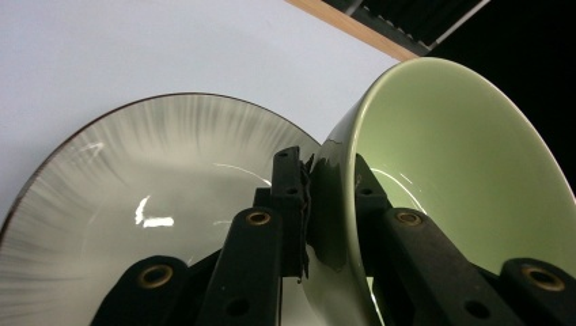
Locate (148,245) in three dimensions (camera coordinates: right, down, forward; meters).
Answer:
(-0.067, 0.040, 0.142)

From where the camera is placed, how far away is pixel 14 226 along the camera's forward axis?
9.8 cm

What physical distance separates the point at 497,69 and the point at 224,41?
1559 mm

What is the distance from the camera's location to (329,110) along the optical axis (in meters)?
0.283

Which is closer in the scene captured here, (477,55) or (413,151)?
(413,151)

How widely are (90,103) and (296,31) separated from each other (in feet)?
0.747

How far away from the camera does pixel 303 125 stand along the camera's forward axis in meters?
0.251

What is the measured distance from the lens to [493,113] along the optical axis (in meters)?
0.152

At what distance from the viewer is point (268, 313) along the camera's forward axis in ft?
0.155

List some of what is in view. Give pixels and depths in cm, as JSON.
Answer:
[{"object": "pale green bowl", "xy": [450, 169], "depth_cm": 17.6}]

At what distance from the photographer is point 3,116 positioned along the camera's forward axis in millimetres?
138

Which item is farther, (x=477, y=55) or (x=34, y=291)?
(x=477, y=55)

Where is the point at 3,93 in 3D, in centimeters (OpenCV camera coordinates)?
(-13.8, -3.4, 14.2)

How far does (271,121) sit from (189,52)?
8.9 centimetres

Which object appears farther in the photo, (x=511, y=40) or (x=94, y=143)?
(x=511, y=40)

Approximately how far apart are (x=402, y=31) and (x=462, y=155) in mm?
2489

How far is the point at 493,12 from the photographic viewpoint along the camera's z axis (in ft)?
4.967

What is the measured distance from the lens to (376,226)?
7.4 cm
